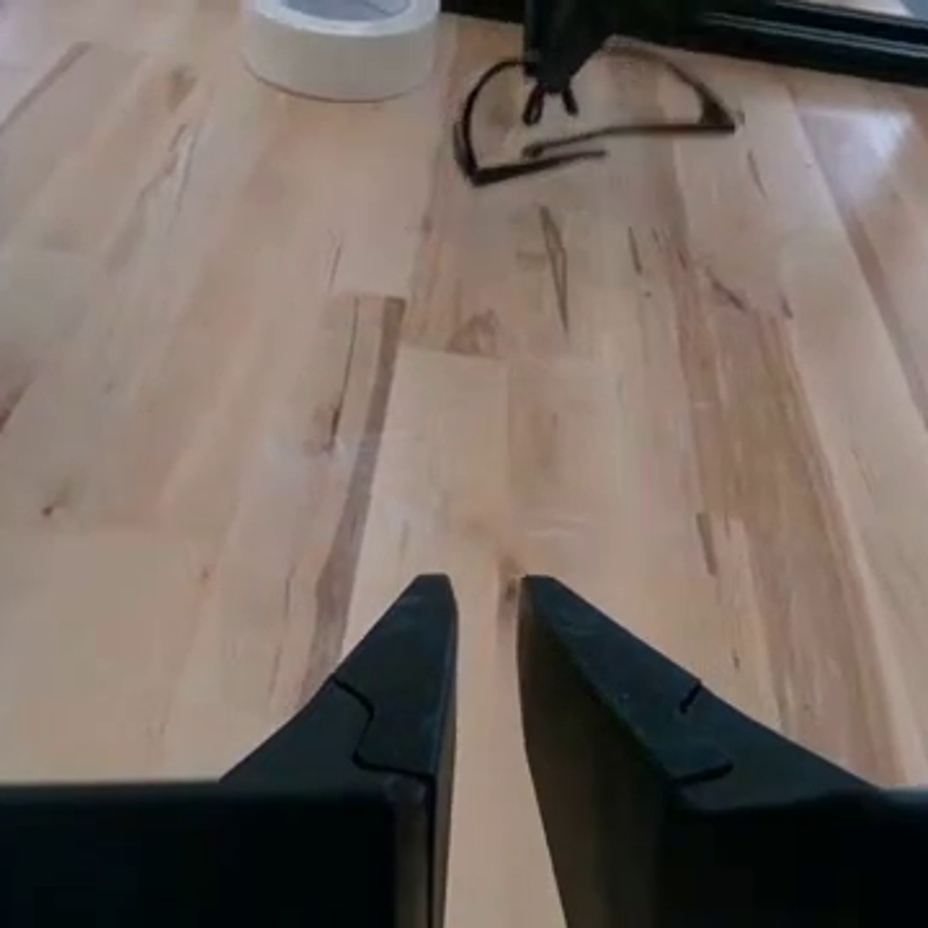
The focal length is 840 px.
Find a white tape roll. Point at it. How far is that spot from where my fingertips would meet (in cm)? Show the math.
Where the fingertips would meet: pixel (509, 618), depth ≈ 11.0 cm
White tape roll: pixel (341, 50), depth ≈ 45.4 cm
Ahead = object depth - fingertip depth = 45.4 - 11.0 = 34.4 cm
Right of the fingertips ≈ -6.0 cm
Down from the fingertips ≈ -25.0 cm
Total distance = sqrt(ahead^2 + right^2 + down^2) = sqrt(34.4^2 + (-6.0)^2 + (-25.0)^2) = 42.9 cm
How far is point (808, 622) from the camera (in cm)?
27.5
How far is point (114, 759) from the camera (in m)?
0.22
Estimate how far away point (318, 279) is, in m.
0.37
